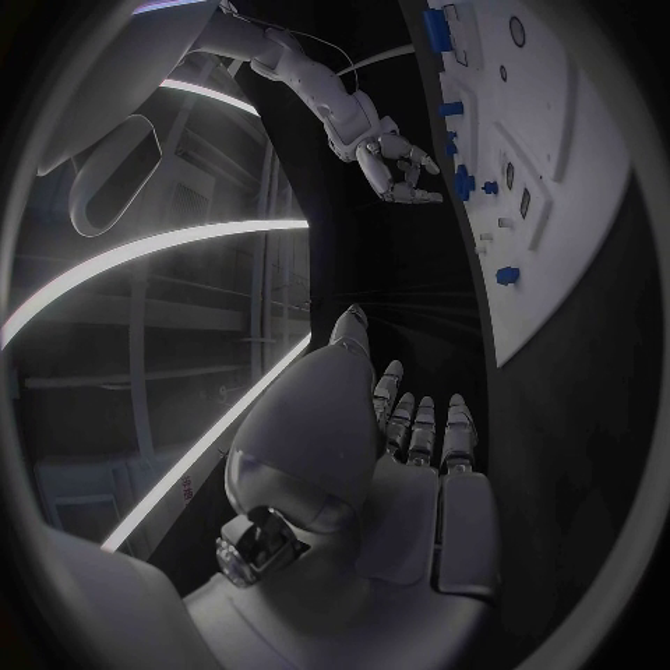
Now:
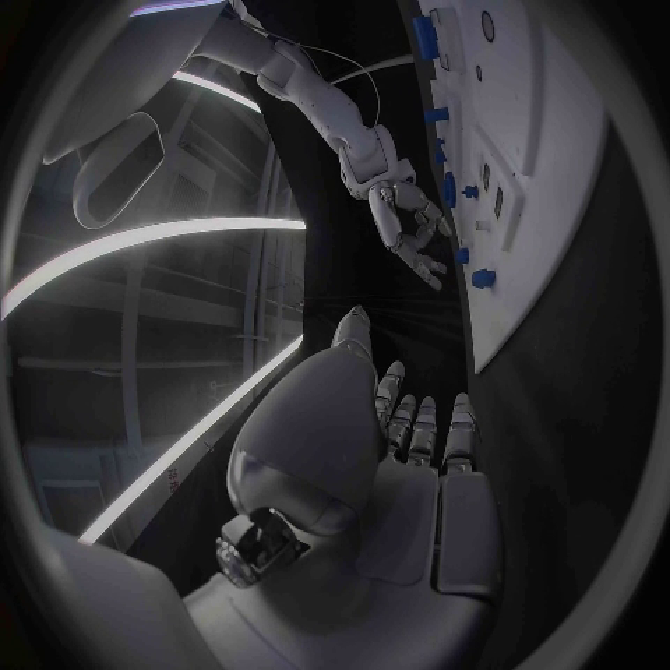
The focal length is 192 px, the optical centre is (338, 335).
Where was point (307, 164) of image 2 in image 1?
[308, 162]
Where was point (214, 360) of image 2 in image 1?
[222, 366]
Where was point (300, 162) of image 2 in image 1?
[301, 161]
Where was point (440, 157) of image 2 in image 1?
[451, 149]
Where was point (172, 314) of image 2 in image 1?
[178, 323]
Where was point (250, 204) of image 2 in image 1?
[251, 207]
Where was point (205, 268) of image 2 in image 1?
[209, 274]
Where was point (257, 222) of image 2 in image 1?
[258, 225]
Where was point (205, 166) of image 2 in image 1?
[204, 173]
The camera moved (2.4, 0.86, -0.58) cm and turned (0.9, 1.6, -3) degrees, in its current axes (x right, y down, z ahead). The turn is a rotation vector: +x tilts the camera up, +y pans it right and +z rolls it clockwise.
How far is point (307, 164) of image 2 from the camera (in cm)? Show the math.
Match in image 1: (308, 162)
Lens distortion: too large to triangulate
Estimated depth ≈ 97.3 cm
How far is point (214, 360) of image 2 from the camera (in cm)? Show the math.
Match in image 1: (222, 366)
Lens distortion: too large to triangulate
Estimated depth ≈ 195.7 cm
